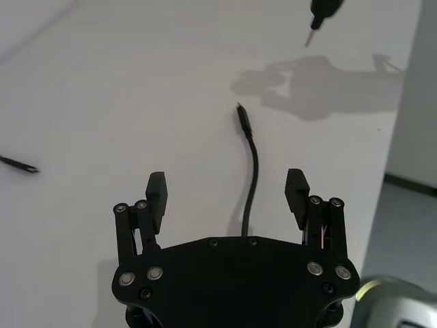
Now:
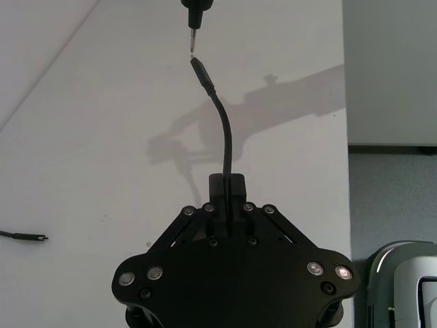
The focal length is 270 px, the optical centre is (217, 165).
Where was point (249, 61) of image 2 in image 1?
[300, 47]
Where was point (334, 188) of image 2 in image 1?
[357, 208]
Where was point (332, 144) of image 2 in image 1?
[368, 160]
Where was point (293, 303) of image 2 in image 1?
on the gripper
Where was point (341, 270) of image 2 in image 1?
on the gripper
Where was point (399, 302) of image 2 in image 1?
out of view
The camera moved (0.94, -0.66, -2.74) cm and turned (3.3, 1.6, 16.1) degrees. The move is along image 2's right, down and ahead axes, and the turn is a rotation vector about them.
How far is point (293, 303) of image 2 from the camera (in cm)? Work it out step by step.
Match in image 1: it moves with the camera, so can't triangulate
Estimated depth ≈ 9.8 cm
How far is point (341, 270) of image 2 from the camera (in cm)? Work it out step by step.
Match in image 1: it moves with the camera, so can't triangulate
Estimated depth ≈ 11.0 cm
